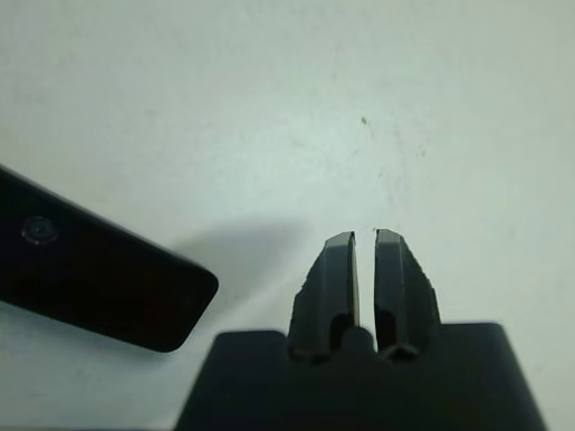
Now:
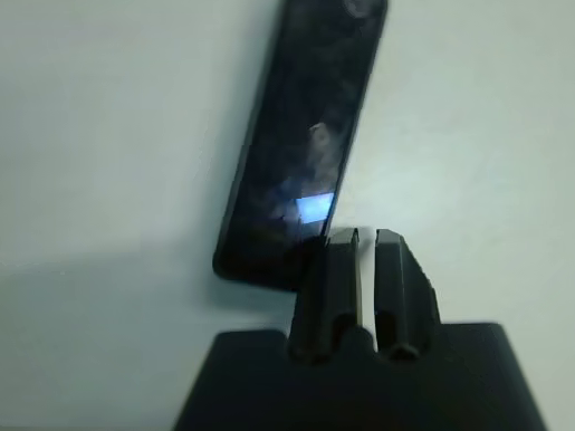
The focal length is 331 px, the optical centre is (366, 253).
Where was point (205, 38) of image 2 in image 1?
out of view
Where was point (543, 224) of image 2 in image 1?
[294, 267]
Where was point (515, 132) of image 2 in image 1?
[212, 183]
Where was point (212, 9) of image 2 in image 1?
out of view
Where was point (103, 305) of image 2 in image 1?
out of view
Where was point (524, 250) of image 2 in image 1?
[276, 300]
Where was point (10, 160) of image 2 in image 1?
out of view
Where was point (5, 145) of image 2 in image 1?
out of view
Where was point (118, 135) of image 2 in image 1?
out of view
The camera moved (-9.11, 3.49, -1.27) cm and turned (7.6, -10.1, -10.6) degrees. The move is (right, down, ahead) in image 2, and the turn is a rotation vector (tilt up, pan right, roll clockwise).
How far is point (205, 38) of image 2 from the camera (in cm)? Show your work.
Match in image 1: out of view, so can't triangulate
Estimated depth ≈ 8.8 cm
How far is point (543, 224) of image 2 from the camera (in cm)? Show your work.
Match in image 1: (294, 267)
Lens distortion: small
With the camera's turn undone = (294, 267) rotated by (-7.6, 10.1, 10.6) degrees = (347, 302)
Shift in x = 347 - 543 = -196 px
Pixels from centre = 347 - 366 = -19 px
Depth = (focal length * move right - pixels from centre * move ahead) / shift = (331 * (-9.11) - (-19) * (-1.27)) / (-196) = (-3015.41 - 24.13) / (-196) = -3039.54 / (-196) = 15.5 cm
